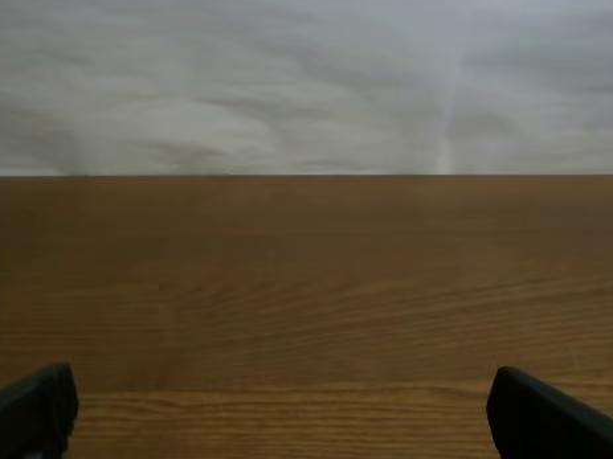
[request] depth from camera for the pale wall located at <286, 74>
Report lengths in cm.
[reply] 57.7
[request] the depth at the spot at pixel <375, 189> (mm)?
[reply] 612
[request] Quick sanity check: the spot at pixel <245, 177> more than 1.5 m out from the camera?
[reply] no
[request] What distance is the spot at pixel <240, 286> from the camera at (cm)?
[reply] 40.7
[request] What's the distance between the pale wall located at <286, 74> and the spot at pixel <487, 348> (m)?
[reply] 0.415
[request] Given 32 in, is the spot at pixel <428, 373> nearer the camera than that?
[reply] yes
